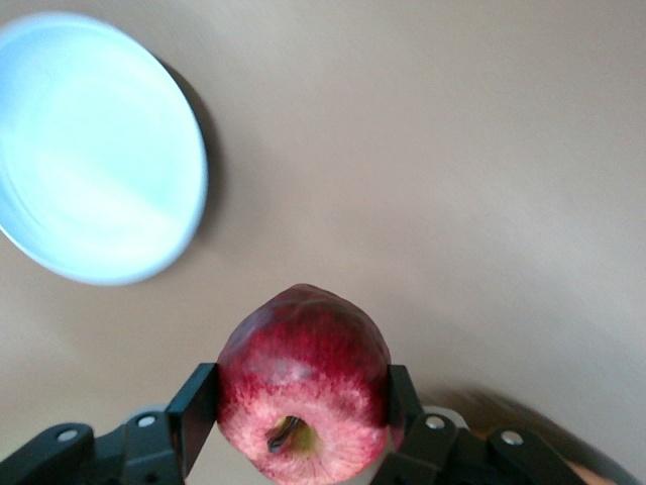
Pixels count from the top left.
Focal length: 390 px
So how far is the surface at (473, 469) from the surface at (400, 471)?
A: 28 mm
B: 53 mm
A
distance from camera to the dark red apple at (303, 394)?
A: 127 mm
B: 67 mm
A
Depth-wise, the surface at (473, 469) or the blue plate at (97, 153): which comes first?
A: the surface at (473, 469)
B: the blue plate at (97, 153)
A
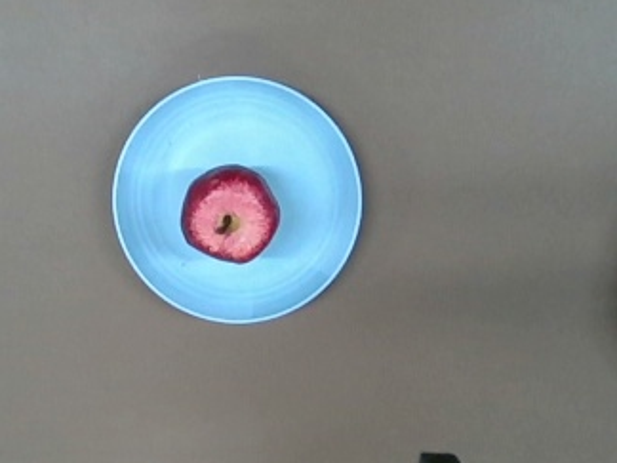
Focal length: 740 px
So how far is the blue plate at (324, 162) from the apple at (231, 216)?
A: 105 mm
B: 684 mm
C: 196 mm
D: 366 mm
A
distance from camera to the surface at (138, 322)?
A: 181 mm
B: 414 mm
C: 274 mm
D: 626 mm
D
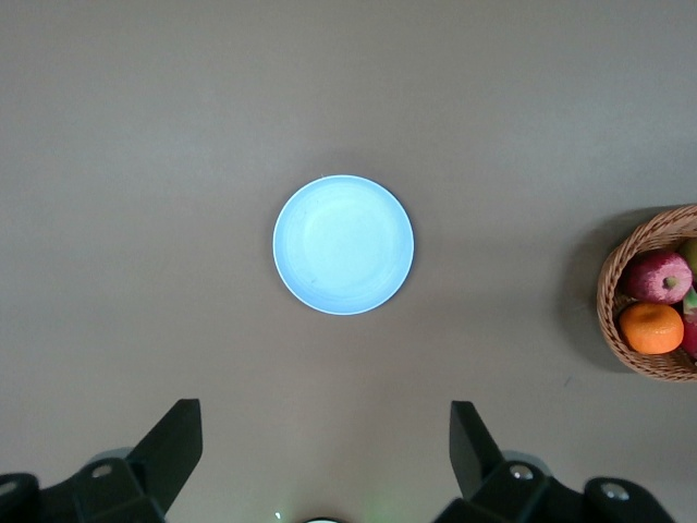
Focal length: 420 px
So how far is the blue plate at (343, 245) from the surface at (12, 239)?
A: 1476 mm
B: 1028 mm
C: 716 mm
D: 499 mm
D
distance from camera to the surface at (363, 494)?
A: 697 mm
B: 360 mm
A
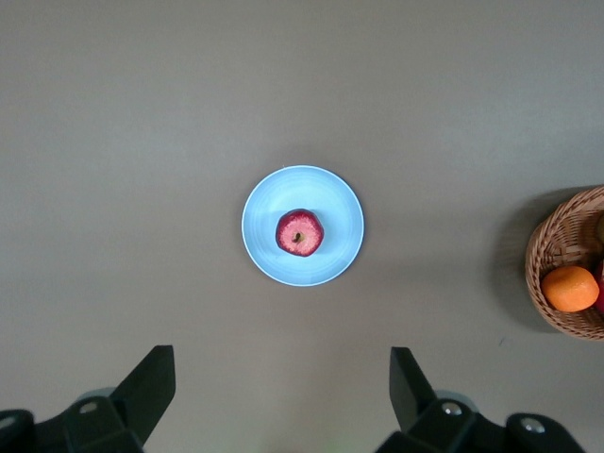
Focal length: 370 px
So how far is the orange fruit at (568, 288) from the brown woven basket at (557, 246)?
A: 125 mm
B: 79 mm
C: 49 mm
B
distance from camera to the orange fruit at (568, 288)?
A: 551 mm
B: 965 mm
A
